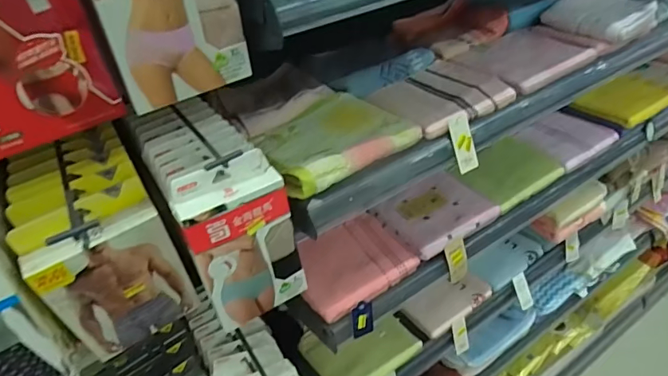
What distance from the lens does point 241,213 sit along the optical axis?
47.2 centimetres

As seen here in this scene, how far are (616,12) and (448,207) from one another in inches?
17.58

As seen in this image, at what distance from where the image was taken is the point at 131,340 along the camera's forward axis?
555mm

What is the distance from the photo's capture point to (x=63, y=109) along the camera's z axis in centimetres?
36.4

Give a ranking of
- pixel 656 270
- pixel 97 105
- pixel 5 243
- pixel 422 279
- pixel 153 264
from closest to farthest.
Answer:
pixel 97 105 < pixel 5 243 < pixel 153 264 < pixel 422 279 < pixel 656 270

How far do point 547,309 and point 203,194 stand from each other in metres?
1.196

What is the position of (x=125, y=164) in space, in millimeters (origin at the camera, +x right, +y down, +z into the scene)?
(-243, -27, 526)

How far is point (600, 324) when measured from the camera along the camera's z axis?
160.5cm

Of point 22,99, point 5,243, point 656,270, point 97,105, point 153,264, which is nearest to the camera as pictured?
point 22,99

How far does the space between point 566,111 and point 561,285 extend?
561mm

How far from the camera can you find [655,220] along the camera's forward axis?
1.534 metres

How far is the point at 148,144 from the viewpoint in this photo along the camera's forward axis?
0.550m

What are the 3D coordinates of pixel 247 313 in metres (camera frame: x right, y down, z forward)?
(-0.103, 0.150, 0.538)

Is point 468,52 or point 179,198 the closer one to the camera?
point 179,198

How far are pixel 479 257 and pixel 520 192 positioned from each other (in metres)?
0.202

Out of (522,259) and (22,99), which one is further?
(522,259)

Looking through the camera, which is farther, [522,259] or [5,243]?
[522,259]

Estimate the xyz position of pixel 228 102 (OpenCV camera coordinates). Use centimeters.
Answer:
(-17.2, -14.0, 73.4)

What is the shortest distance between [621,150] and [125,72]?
106.4 centimetres

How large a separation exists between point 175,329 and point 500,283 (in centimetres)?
69.2

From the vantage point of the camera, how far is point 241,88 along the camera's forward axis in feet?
2.562

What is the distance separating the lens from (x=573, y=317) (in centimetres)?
157.5

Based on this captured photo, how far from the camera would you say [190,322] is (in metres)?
0.797
